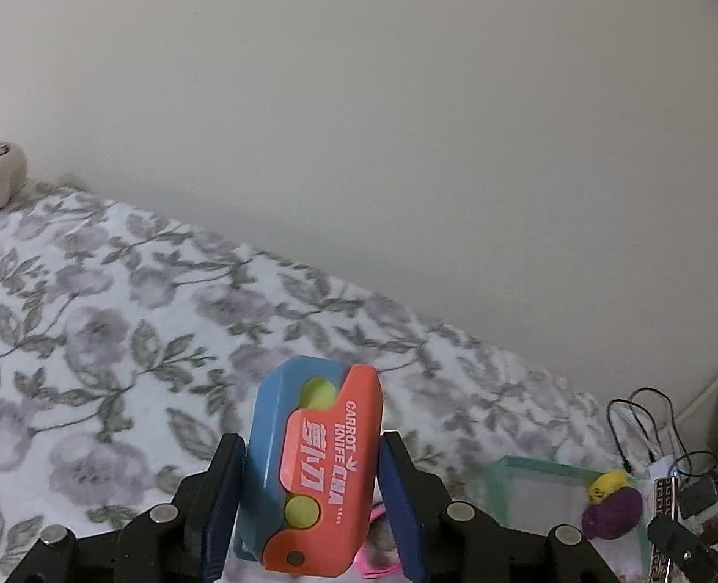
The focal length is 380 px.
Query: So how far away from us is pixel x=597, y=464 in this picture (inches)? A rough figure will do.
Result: approximately 13 inches
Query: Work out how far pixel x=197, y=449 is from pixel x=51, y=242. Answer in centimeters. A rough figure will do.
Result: approximately 30 centimeters
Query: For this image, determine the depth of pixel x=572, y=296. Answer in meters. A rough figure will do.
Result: approximately 0.42 meters
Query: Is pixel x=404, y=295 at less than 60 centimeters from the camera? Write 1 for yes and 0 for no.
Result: 1
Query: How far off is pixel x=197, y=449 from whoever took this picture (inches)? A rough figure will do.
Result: approximately 9 inches
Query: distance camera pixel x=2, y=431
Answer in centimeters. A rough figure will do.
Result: approximately 16 centimeters
